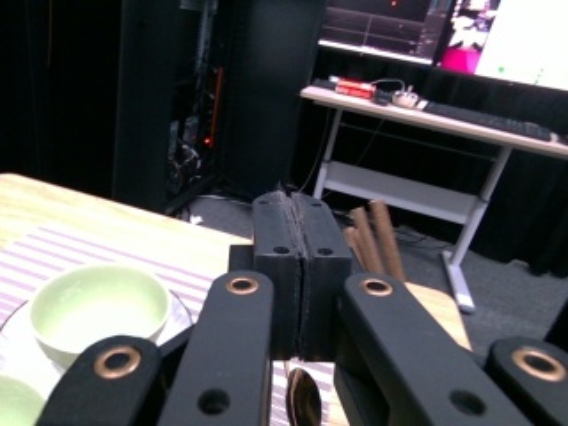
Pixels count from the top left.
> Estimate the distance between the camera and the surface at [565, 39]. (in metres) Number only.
1.48
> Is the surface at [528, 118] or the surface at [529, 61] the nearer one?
surface at [529, 61]
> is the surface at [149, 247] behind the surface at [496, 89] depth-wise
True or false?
False.
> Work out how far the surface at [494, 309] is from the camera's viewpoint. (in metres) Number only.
1.74
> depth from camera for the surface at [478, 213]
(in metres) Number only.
1.84
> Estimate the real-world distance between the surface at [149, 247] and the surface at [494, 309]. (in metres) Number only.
1.66
